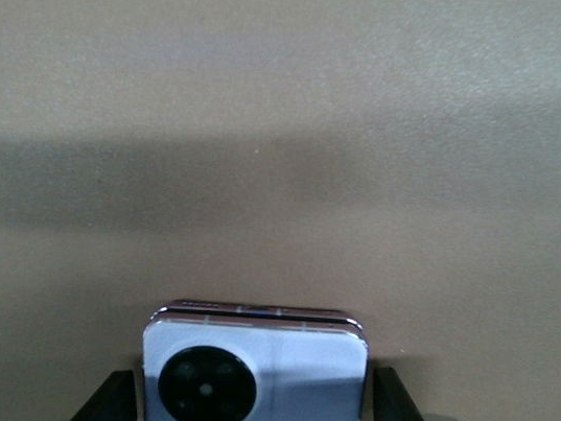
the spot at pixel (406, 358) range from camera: 0.139 m
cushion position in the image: not visible
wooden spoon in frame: false
